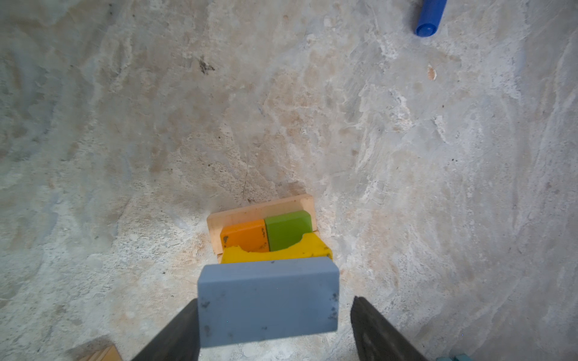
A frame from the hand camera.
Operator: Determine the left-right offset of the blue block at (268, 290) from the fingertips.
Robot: Left 3 mm.
